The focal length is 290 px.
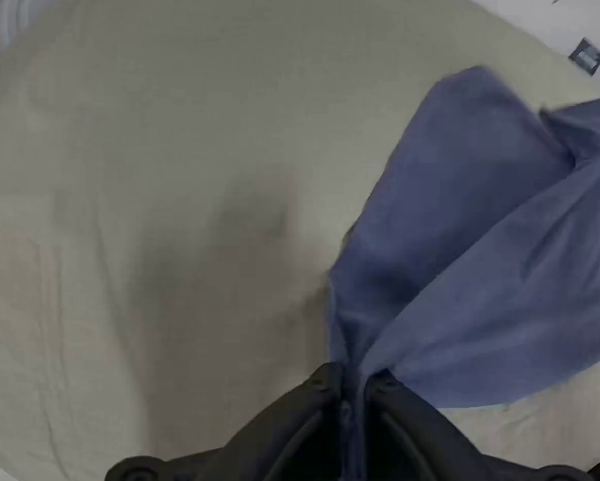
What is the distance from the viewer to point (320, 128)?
0.23m

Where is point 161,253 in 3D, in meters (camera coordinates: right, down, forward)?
(-0.096, 0.009, 0.188)

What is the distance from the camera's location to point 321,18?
330 mm

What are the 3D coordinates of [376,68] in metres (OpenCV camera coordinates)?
(0.079, -0.196, 0.283)

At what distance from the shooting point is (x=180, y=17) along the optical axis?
1.012 ft

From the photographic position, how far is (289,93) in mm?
249

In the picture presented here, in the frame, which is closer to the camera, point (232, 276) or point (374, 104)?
point (232, 276)

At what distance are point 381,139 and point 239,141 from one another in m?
0.12

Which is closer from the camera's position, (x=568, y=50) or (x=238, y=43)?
(x=238, y=43)

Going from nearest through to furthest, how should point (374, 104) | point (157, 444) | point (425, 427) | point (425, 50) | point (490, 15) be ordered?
point (425, 427) → point (157, 444) → point (374, 104) → point (425, 50) → point (490, 15)

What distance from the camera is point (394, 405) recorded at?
0.07 m

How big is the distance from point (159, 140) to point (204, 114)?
4.4 centimetres

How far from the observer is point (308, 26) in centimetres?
31.2

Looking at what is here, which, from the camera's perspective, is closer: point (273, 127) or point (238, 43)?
point (273, 127)

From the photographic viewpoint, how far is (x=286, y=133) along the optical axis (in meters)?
0.23

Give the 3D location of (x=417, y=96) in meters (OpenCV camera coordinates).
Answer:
(0.121, -0.158, 0.270)

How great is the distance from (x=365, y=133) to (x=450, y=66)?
0.737 ft

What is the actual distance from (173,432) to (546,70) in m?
0.91

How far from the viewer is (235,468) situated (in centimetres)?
5.4

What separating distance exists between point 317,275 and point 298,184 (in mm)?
69

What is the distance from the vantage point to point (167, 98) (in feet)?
0.78

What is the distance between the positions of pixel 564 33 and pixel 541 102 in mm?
837

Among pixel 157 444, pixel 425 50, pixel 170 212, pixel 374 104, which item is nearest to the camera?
pixel 157 444
